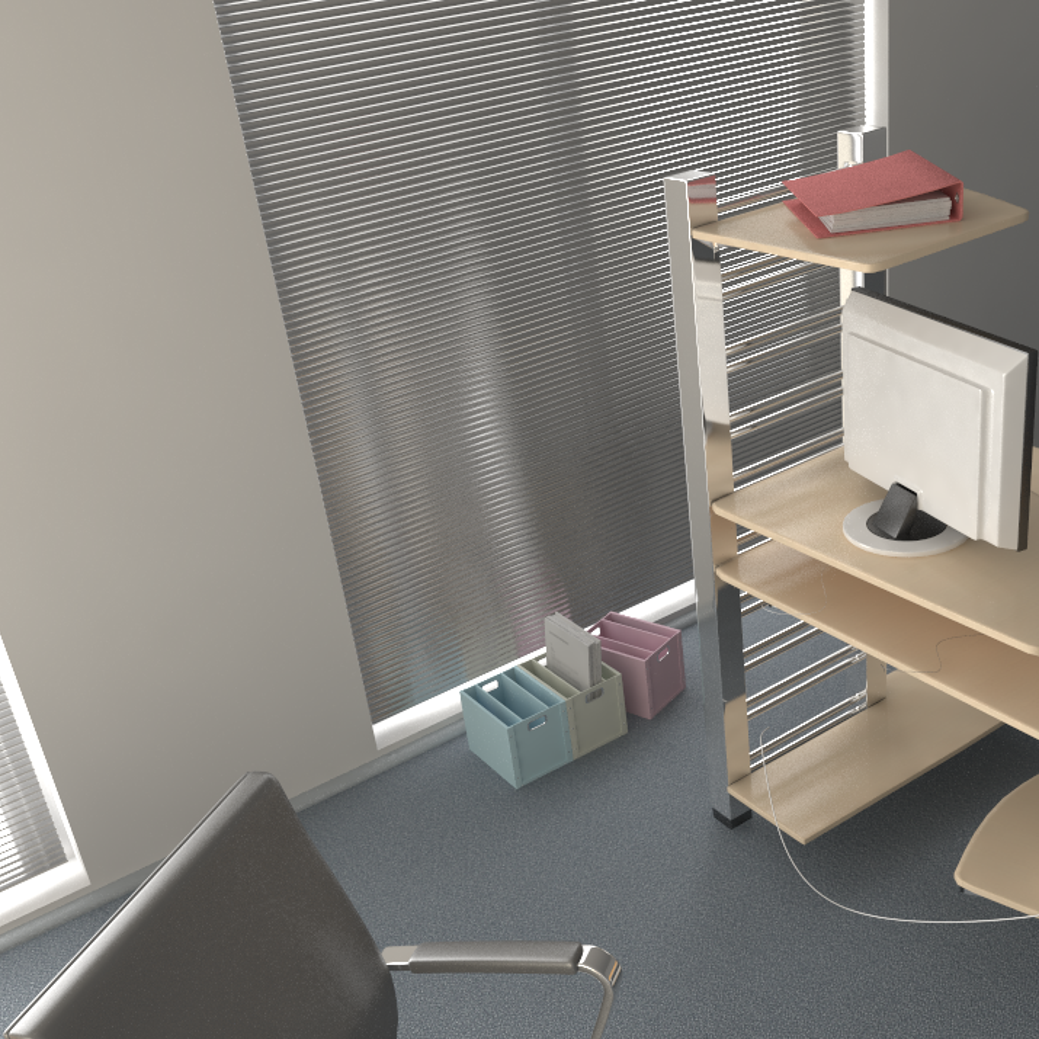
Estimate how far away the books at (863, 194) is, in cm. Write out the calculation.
Edges: (787, 205), (962, 182)
Real size: about 33.2 cm
Size in pixels = sqrt((962 - 787)^2 + (205 - 182)^2) = 177 px
Focal length: about 1290 px
Depth = focal length * real size / size in pixels = 1290 * 33.2 / 177 = 242.0 cm
